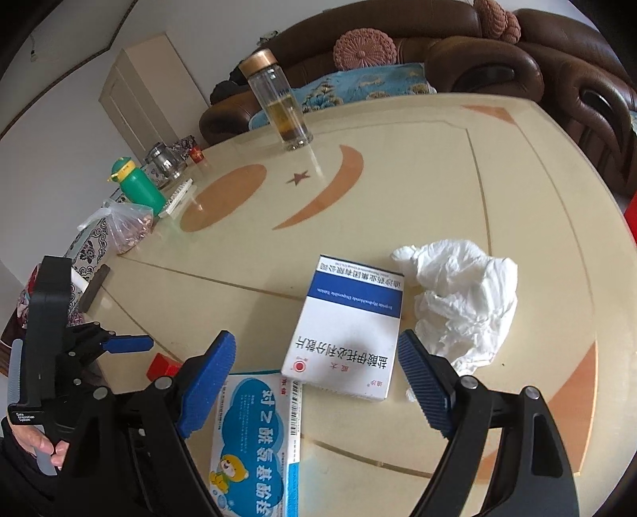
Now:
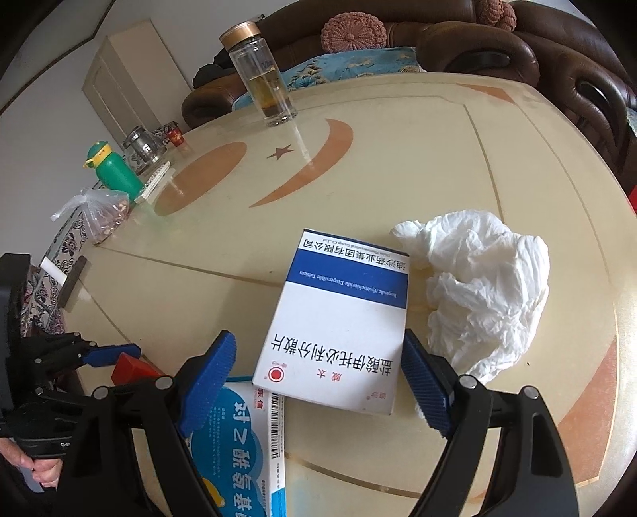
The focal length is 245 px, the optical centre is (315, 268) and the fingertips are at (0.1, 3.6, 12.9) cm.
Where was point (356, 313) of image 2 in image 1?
[361, 321]
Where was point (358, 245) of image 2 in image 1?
[363, 268]
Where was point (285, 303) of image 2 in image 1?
[306, 313]
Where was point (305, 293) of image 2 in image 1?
[322, 305]
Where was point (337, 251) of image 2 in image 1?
[346, 273]
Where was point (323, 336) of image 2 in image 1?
[335, 338]
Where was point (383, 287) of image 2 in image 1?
[382, 301]
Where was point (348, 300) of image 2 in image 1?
[354, 311]
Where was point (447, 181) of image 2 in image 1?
[443, 207]
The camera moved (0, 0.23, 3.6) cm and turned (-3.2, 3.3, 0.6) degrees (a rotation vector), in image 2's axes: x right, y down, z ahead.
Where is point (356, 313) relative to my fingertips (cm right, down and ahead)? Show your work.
In image 1: (361, 321)
Lens distortion: small
With the camera's turn undone = (361, 321) rotated by (3.2, -3.3, -0.6) degrees = (347, 306)
Disparity in x = 347 − 356 = -9 px, too small to triangulate
Depth ≈ 11.0 cm
Right of the camera = (x − centre x) × depth ÷ focal length = (356 − 315) × 11.0 ÷ 245 = 1.8 cm
Down from the camera = (y − centre y) × depth ÷ focal length = (313 − 268) × 11.0 ÷ 245 = 2.0 cm
Offset = (right, down, depth) − fingertips = (1.8, 2.0, 11.0) − (0.1, 3.6, 12.9) = (1.7, -1.6, -1.9) cm
Would the fingertips close on that exact spot? no
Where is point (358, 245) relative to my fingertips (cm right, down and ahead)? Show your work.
In image 1: (363, 268)
Lens distortion: small
With the camera's turn undone = (363, 268) rotated by (3.2, -3.3, -0.6) degrees = (348, 254)
Disparity in x = 348 − 358 = -10 px
Pixels from centre = 348 − 315 = 33 px
Depth = (focal length × move right − pixels from centre × move ahead) ÷ disparity = (245 × 0 − 33 × 3.6) ÷ (-10) = (0 − 118.8) ÷ (-10) = -118.8 ÷ (-10) = 11.9 cm
Right of the camera = (x − centre x) × depth ÷ focal length = (358 − 315) × 11.9 ÷ 245 = 2.1 cm
Down from the camera = (y − centre y) × depth ÷ focal length = (245 − 268) × 11.9 ÷ 245 = -1.1 cm
Offset = (right, down, depth) − fingertips = (2.1, -1.1, 11.9) − (0.1, 3.6, 12.9) = (2.0, -4.7, -1.0) cm
Would the fingertips close on that exact spot? no
